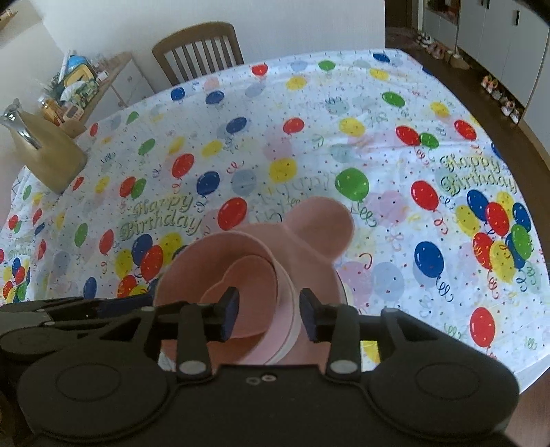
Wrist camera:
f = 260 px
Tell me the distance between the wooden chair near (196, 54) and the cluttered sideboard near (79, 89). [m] 0.600
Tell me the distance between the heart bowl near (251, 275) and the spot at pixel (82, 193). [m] 0.512
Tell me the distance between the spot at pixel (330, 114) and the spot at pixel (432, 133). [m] 0.183
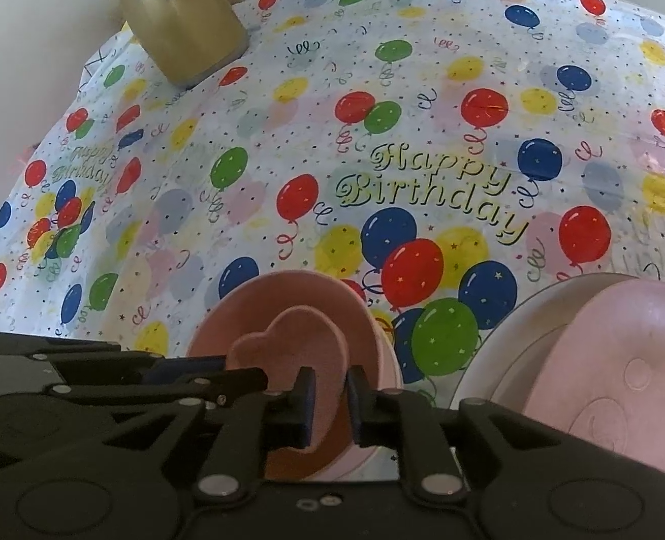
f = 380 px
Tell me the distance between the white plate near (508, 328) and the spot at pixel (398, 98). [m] 0.254
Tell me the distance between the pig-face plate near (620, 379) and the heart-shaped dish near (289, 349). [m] 0.196
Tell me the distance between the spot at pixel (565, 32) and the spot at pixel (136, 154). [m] 0.569
